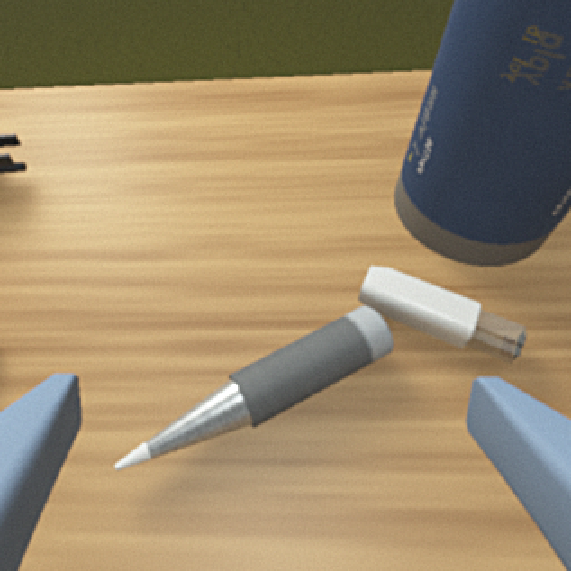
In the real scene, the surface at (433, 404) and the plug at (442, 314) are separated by three centimetres, point to point.
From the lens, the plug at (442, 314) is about seventeen centimetres away.
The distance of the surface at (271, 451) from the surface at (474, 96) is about twelve centimetres.
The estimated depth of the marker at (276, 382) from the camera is fifteen centimetres.
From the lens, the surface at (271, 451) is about sixteen centimetres away.
